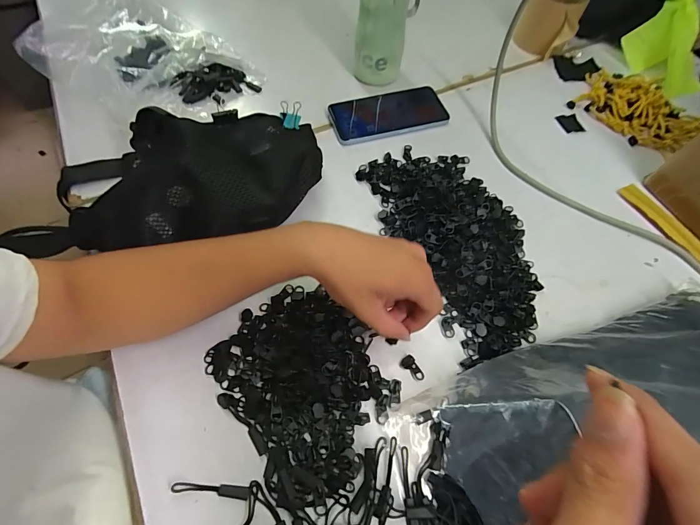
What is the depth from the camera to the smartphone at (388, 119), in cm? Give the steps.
Edges: (332, 126), (441, 102)
Real size parallel to the image plane ≈ 15.5 cm
Size in pixels = sqrt((441 - 332)^2 + (126 - 102)^2) = 112 px
Focal length ≈ 350 px
Distance = focal length * real size / size in pixels = 350 * 15.5 / 112 = 48.4 cm
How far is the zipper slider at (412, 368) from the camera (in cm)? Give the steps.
Edges: (402, 358), (424, 378)
Real size parallel to the image plane ≈ 2.9 cm
Size in pixels = sqrt((424 - 402)^2 + (378 - 358)^2) = 30 px
Distance = focal length * real size / size in pixels = 350 * 2.9 / 30 = 33.8 cm
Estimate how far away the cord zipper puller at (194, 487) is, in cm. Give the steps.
Edges: (171, 486), (249, 493)
Real size parallel to the image plane ≈ 6.4 cm
Size in pixels = sqrt((249 - 171)^2 + (493 - 486)^2) = 78 px
Distance = focal length * real size / size in pixels = 350 * 6.4 / 78 = 28.7 cm
